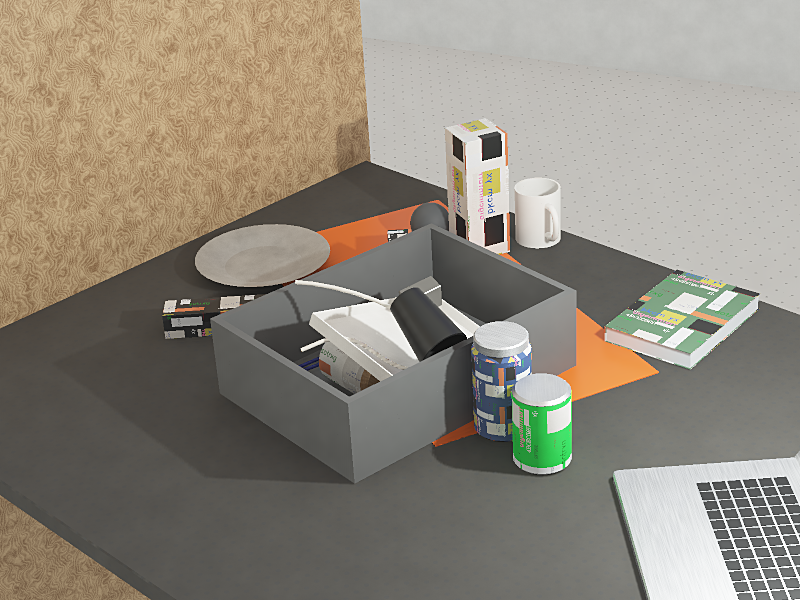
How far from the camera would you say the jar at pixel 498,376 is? 1.98 meters.
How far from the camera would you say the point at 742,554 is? 1.79 meters.
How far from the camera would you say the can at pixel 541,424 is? 1.92 meters.
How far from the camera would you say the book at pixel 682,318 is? 2.23 meters.
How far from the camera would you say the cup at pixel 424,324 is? 2.01 meters.
